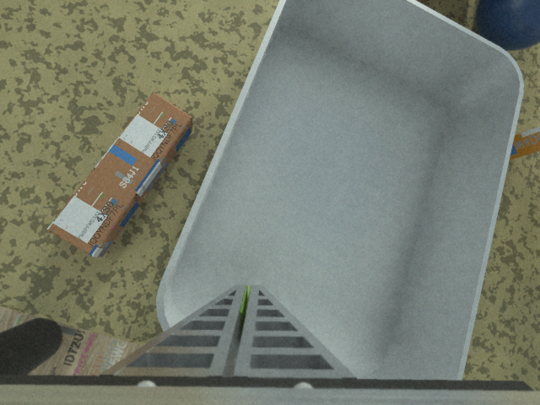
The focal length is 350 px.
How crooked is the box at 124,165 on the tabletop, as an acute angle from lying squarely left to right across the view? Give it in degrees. 59
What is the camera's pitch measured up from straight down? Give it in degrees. 16
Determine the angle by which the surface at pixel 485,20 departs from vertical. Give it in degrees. 14
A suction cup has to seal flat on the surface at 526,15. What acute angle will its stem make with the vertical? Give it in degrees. 62
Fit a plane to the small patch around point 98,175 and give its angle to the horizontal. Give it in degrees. 0
